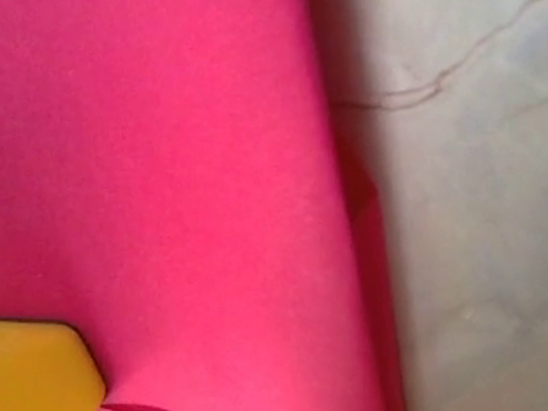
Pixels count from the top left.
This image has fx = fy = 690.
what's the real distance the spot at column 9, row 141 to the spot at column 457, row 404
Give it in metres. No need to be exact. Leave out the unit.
0.07
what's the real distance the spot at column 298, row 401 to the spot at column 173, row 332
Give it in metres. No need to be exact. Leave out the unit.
0.02
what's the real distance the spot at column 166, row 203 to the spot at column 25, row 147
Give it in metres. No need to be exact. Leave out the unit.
0.03
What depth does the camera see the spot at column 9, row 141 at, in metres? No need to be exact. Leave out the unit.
0.10
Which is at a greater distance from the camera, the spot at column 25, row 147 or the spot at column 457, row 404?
spot at column 25, row 147
